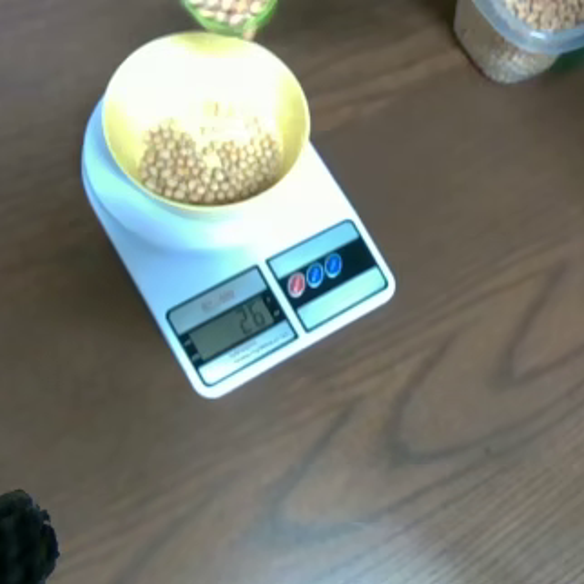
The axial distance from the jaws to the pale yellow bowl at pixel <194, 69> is 0.331 meters.
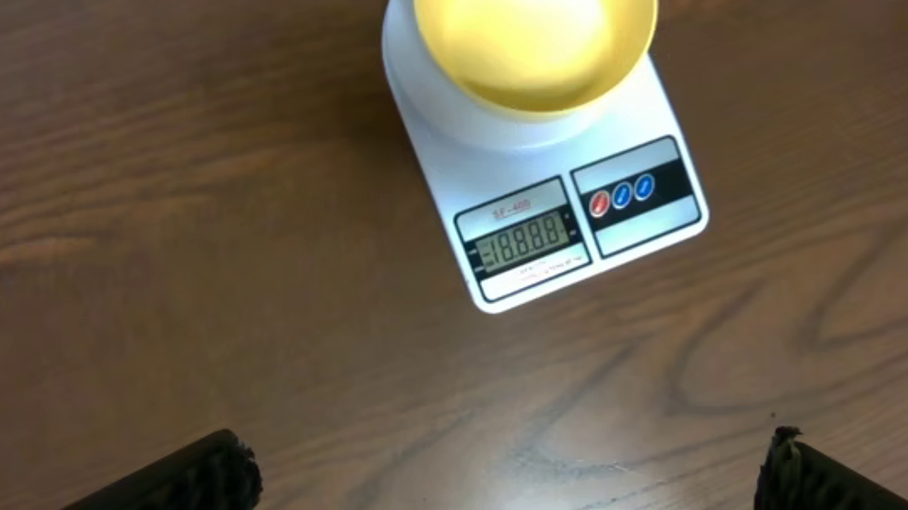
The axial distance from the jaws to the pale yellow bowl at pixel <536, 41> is 0.256 meters.
